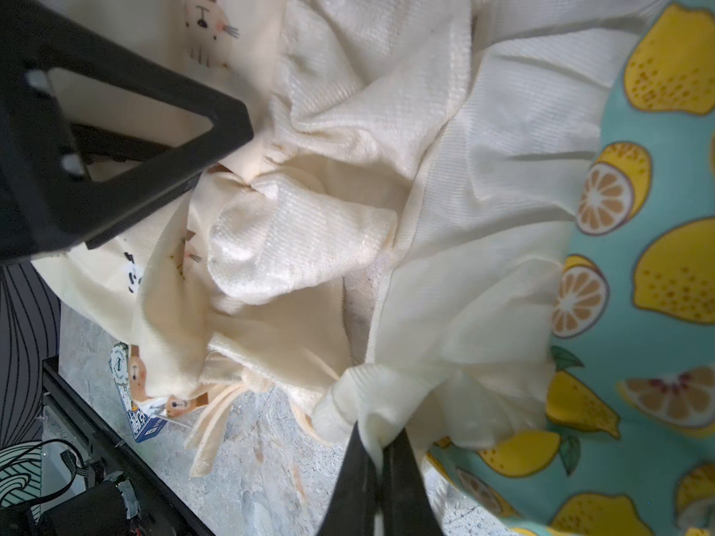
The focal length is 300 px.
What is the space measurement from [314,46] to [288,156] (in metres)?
0.047

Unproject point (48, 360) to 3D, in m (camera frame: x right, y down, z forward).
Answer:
(-0.516, 0.144, 0.523)

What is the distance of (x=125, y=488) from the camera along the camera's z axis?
334mm

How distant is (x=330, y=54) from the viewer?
0.135 m

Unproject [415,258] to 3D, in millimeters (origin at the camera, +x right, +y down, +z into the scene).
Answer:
(28, -4, 144)

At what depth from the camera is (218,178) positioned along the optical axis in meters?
0.159

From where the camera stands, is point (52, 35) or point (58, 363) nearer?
point (52, 35)

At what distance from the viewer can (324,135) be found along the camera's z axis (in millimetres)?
138

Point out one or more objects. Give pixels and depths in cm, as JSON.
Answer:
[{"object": "lemon pillowcase", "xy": [681, 278], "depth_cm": 8.6}]

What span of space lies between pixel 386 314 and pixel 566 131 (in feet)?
0.346

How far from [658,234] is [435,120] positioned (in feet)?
0.274

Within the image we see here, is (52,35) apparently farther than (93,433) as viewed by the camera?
No

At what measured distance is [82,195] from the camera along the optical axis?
0.097m

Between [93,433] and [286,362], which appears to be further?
[93,433]

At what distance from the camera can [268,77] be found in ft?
0.479

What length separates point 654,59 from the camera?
0.289 feet

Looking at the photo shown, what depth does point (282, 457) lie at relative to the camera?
0.232 m

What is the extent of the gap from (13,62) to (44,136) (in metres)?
0.019
